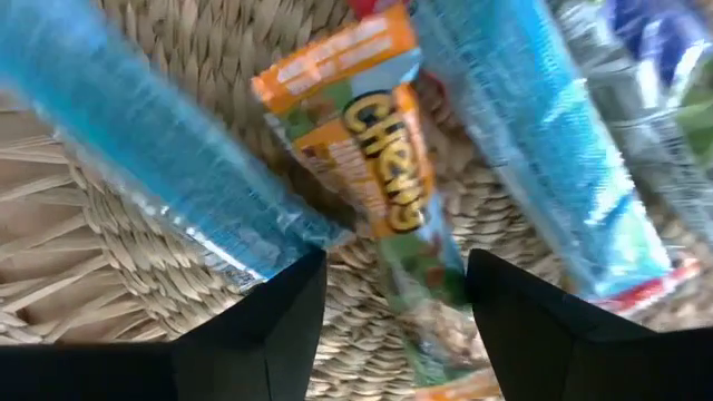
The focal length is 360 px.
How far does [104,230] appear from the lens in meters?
0.113

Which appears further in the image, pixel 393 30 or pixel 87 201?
pixel 87 201

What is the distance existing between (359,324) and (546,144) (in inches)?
3.53

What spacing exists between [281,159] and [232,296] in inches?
2.08

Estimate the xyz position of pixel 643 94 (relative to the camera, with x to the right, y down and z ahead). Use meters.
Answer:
(0.073, -0.028, 0.093)

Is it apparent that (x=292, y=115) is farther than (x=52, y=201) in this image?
No

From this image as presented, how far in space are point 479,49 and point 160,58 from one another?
8.1 cm

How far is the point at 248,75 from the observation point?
0.099 m

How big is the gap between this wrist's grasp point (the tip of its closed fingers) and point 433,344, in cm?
2.8

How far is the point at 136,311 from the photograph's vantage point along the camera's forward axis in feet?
0.412

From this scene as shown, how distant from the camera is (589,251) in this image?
0.351 feet

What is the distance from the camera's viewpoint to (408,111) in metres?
0.081

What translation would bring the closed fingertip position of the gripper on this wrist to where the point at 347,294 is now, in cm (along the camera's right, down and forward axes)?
(-1.6, 1.5, 2.1)

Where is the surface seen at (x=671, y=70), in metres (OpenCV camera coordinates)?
(0.077, -0.033, 0.089)

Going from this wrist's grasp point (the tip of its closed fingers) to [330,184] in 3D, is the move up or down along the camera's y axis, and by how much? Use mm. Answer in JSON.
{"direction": "up", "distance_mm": 23}

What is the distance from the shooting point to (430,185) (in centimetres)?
9.1

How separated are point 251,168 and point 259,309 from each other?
0.046 m

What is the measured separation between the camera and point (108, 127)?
9.2cm

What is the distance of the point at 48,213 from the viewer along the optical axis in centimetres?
11.0

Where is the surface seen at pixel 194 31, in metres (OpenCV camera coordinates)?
(-0.044, -0.044, 0.094)

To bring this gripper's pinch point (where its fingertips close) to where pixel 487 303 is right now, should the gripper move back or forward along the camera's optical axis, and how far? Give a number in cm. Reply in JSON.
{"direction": "back", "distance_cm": 2.0}

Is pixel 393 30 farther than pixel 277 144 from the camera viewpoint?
No

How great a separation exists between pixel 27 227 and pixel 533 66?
0.496 ft

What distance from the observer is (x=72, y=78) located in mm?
87

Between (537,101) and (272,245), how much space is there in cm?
8.3
